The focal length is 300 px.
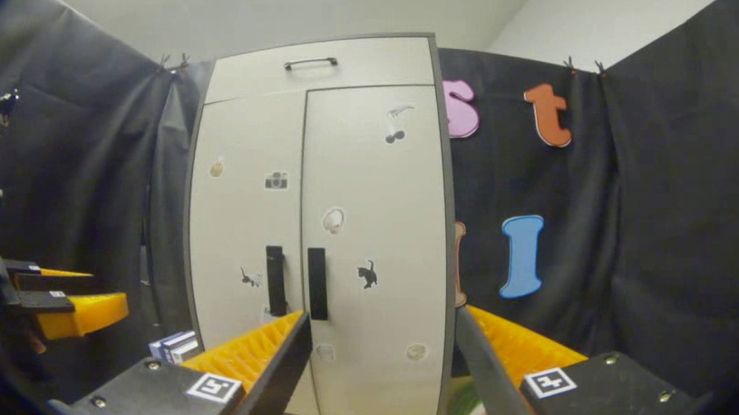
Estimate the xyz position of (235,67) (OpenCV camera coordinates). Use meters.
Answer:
(-0.322, -0.369, 0.559)

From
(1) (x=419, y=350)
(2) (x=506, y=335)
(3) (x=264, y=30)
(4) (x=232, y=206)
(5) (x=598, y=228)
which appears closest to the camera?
(2) (x=506, y=335)

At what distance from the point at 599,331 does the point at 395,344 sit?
0.957 metres

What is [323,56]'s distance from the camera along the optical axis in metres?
0.553

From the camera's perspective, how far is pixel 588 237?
0.797 meters

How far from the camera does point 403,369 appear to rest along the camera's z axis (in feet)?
1.485

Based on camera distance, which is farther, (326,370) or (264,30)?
(264,30)

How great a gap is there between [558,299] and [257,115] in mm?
1082

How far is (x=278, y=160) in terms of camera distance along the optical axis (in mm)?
514

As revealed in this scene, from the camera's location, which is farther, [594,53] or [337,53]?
[594,53]

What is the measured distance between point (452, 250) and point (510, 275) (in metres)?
0.490

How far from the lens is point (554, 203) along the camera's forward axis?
828mm

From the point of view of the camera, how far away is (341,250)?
480 millimetres

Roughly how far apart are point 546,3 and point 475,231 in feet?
6.619

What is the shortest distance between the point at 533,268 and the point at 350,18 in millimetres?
2478

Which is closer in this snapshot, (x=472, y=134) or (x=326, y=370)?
(x=326, y=370)

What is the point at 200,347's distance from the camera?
0.470m

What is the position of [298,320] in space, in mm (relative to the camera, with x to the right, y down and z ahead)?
(-38, 68, 140)

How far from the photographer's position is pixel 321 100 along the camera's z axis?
1.730 ft

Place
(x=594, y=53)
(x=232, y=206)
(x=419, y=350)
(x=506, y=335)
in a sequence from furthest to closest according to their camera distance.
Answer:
(x=594, y=53) → (x=232, y=206) → (x=419, y=350) → (x=506, y=335)

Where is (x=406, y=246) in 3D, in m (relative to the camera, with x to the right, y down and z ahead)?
(0.062, 0.073, 0.477)

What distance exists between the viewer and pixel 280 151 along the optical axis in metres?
0.516

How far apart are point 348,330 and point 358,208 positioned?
0.242 meters
